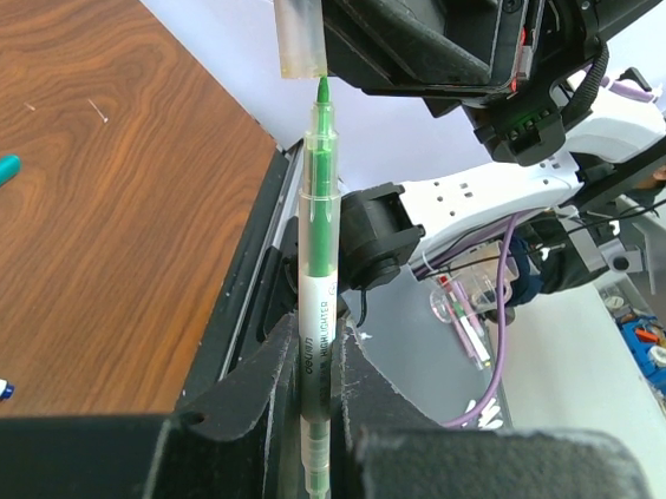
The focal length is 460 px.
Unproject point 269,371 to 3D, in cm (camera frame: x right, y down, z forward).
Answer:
(-1.3, 2.5, 9.4)

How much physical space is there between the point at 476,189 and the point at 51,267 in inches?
14.35

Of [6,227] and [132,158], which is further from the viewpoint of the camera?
[132,158]

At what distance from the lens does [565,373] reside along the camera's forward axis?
7.431 ft

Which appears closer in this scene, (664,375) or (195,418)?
(195,418)

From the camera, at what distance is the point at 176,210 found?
43.1 centimetres

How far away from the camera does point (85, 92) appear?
0.413 metres

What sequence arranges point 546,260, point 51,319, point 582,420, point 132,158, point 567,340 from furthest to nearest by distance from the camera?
point 567,340, point 582,420, point 546,260, point 132,158, point 51,319

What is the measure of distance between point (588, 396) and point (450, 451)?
2540 millimetres

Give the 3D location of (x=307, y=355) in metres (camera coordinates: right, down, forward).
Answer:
(-0.007, 0.027, 0.119)

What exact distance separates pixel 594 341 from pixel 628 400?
33.6cm

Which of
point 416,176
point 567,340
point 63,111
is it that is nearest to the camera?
point 63,111

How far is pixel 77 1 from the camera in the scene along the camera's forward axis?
1.528 ft

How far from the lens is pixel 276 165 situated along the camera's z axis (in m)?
0.635

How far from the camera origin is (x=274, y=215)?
0.567 m

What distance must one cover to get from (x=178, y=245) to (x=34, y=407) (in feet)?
0.592

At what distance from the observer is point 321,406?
0.124 meters

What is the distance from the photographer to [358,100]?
680 millimetres

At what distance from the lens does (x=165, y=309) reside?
0.365 m

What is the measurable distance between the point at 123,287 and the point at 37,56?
0.217 metres

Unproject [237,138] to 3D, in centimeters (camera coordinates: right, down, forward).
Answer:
(-12.0, -14.1, 58.6)

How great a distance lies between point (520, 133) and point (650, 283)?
0.580m

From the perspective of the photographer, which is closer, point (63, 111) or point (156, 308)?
point (156, 308)
